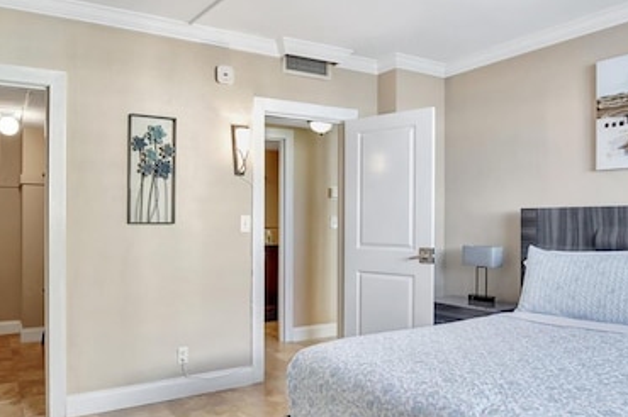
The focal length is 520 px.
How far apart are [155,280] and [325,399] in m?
1.70

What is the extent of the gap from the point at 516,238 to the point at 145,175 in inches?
108

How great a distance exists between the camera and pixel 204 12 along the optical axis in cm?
330

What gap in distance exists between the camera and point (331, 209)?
5391 mm

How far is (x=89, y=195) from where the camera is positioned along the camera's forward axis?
3121mm

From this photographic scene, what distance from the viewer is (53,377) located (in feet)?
9.64

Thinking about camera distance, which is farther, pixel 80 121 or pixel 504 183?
pixel 504 183

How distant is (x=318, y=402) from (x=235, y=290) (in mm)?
1677

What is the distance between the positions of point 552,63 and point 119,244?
320 centimetres

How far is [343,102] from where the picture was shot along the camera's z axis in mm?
4284

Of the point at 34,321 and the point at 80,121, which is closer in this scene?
the point at 80,121

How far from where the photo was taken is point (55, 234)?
2978 mm

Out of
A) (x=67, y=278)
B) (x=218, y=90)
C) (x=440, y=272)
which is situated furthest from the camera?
(x=440, y=272)

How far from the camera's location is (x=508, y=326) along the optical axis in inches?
110

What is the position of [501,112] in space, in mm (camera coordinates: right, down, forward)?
(1406, -718, 4121)

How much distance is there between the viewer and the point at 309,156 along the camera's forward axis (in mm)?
5469

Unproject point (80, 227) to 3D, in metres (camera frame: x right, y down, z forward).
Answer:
(-1.45, 0.12, 3.08)

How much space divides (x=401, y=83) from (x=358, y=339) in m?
2.59

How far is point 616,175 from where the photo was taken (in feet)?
11.2

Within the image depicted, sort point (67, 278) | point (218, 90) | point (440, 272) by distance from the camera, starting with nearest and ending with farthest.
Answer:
1. point (67, 278)
2. point (218, 90)
3. point (440, 272)

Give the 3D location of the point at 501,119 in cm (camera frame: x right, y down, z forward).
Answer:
(141, -67, 412)

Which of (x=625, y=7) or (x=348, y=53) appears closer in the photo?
(x=625, y=7)

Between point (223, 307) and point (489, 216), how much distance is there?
2.18 metres
